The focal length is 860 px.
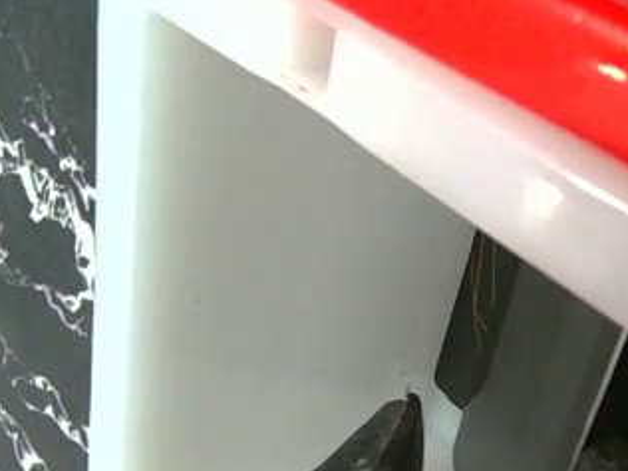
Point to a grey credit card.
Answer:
[527, 438]

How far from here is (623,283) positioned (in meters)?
0.065

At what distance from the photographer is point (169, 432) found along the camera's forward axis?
0.132 m

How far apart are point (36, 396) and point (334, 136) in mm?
285

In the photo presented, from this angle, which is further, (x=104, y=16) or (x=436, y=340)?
(x=436, y=340)

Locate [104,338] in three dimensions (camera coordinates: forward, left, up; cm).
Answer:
(12.8, 2.8, -1.5)

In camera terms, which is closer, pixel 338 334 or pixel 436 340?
pixel 338 334

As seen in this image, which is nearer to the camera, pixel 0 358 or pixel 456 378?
pixel 456 378

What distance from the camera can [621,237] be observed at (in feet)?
0.210

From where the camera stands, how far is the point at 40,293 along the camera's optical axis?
34.2 cm

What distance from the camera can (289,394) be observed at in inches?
5.82

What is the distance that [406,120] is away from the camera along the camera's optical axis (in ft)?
0.250

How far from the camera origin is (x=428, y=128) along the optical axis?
7.4cm

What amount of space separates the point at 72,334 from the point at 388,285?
205mm

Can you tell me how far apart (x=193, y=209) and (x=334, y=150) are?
0.023 m

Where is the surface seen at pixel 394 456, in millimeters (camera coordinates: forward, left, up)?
(122, -12, -32)

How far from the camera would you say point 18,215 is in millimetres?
338

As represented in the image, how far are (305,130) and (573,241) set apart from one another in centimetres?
5.8
